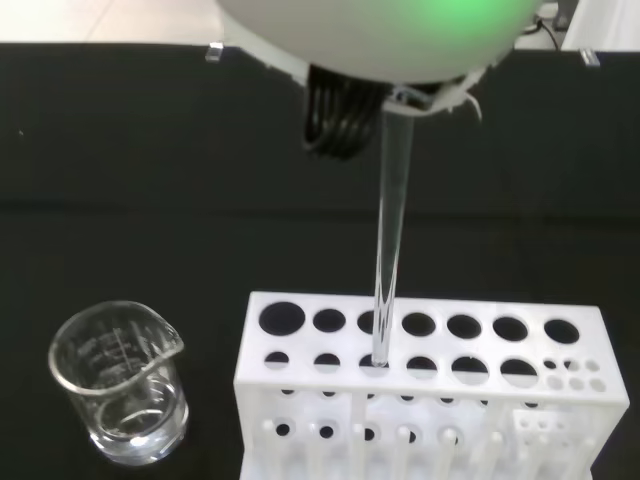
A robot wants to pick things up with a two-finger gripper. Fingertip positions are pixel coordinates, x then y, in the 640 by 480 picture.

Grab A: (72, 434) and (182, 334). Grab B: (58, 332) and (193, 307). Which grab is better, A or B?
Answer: A

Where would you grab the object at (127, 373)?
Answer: [[50, 402], [191, 340]]

